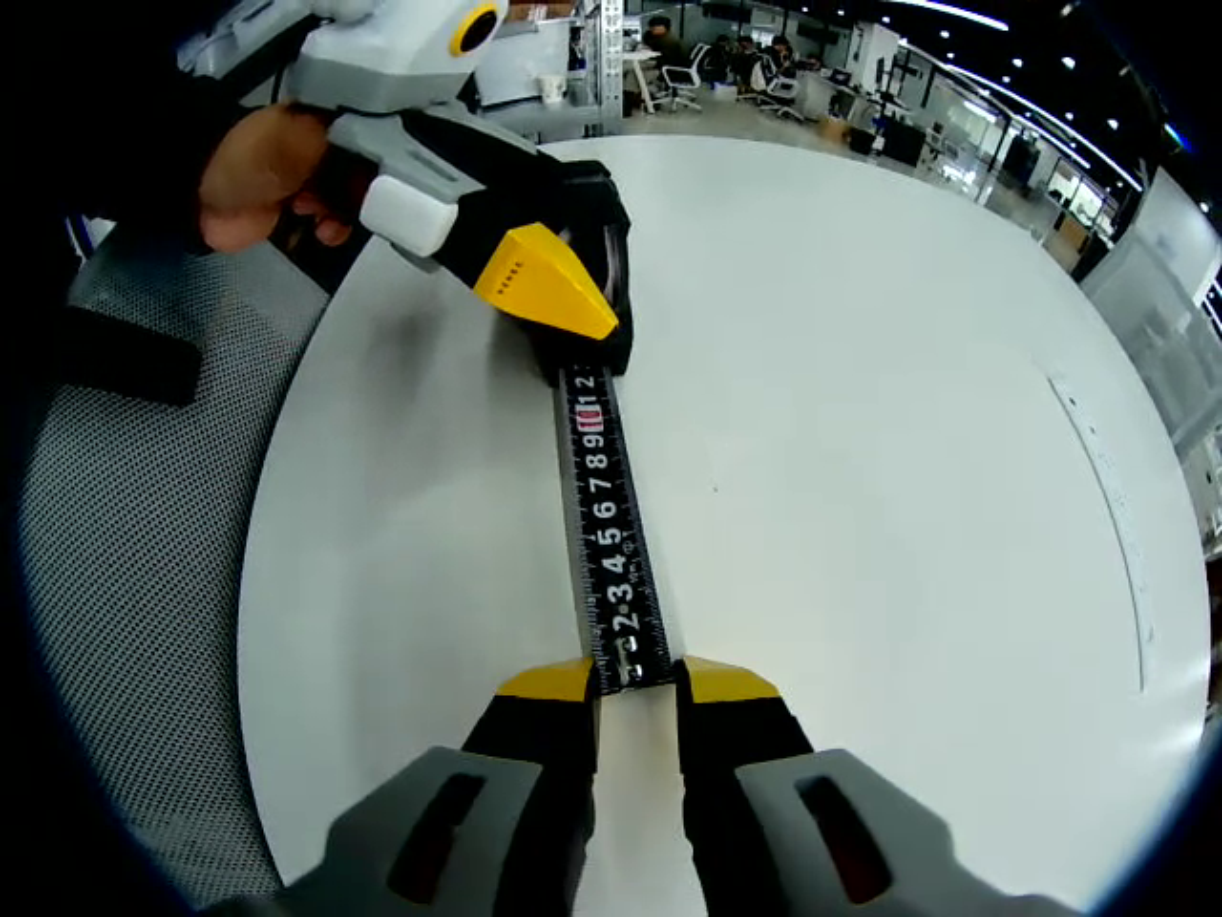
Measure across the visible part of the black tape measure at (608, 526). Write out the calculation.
True size ≈ 2.3 cm
Opposite edges: (570, 535), (639, 520)
Size in the image = √((639 - 570)² + (535 - 520)²) = 71 px
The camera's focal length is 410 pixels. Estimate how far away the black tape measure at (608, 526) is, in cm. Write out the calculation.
Depth = focal length × true size / size in the image = 410 × 2.3 / 71 = 13.3 cm
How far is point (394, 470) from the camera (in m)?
0.160
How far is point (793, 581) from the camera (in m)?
0.137
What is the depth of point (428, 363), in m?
0.191
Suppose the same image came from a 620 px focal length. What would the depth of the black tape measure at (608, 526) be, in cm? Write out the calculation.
Depth = focal length × true size / size in the image = 620 × 2.3 / 71 = 20.1 cm
